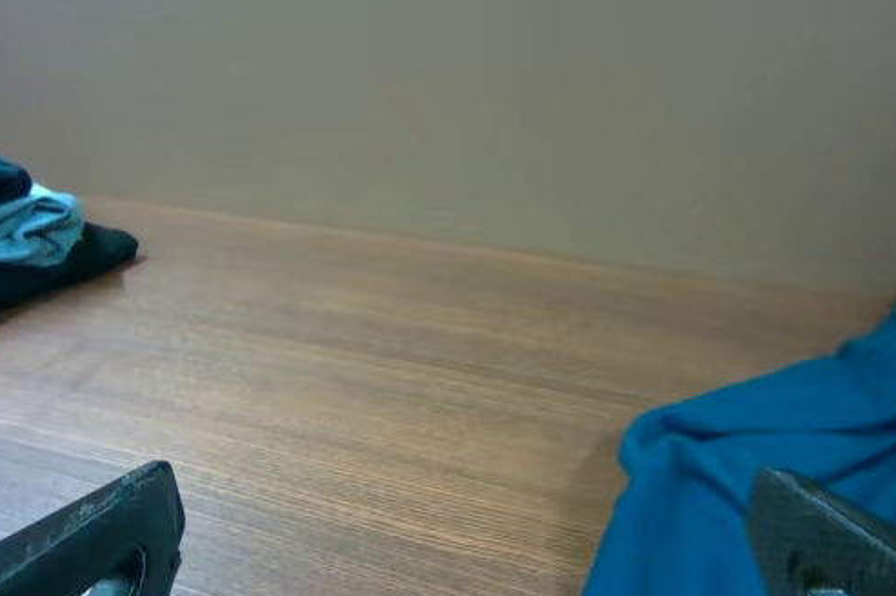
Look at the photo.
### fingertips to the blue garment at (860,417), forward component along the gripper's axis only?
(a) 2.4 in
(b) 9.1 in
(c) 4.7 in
b

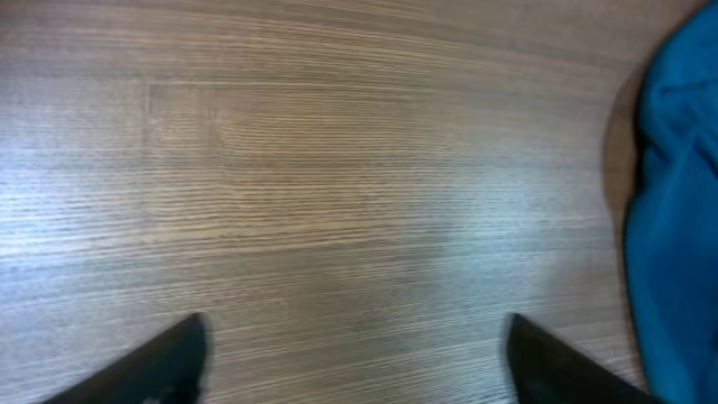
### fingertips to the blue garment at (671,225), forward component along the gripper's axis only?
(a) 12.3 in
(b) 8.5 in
b

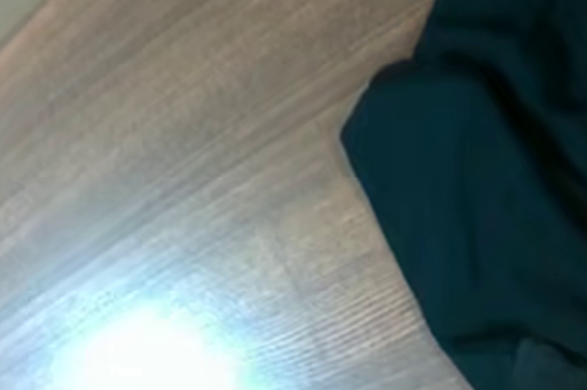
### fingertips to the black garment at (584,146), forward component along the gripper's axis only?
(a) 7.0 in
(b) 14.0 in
a

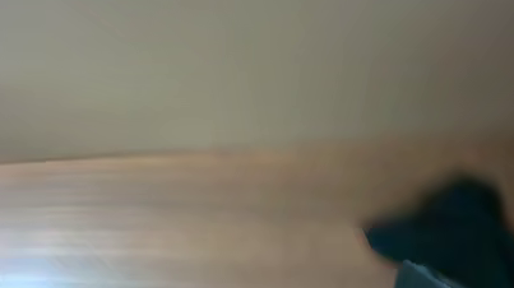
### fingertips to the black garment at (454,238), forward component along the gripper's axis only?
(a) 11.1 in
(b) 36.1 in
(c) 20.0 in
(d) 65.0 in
a

